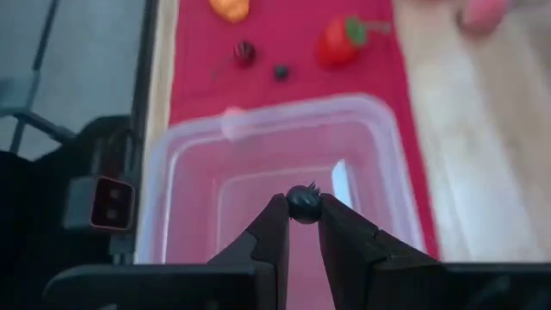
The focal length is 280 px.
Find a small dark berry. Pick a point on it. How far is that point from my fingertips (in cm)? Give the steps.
Where the fingertips would meet: pixel (303, 203), depth: about 10.9 cm
Small dark berry: pixel (303, 204), depth: about 9.7 cm
Ahead = object depth - fingertip depth = 9.7 - 10.9 = -1.2 cm
Right of the fingertips: about -0.1 cm
Down from the fingertips: about -0.2 cm
Straight-line distance = sqrt(ahead^2 + right^2 + down^2) = sqrt((-1.2)^2 + (-0.1)^2 + (-0.2)^2) = 1.2 cm
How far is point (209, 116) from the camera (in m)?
0.28
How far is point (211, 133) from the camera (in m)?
0.21
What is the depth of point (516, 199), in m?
0.20
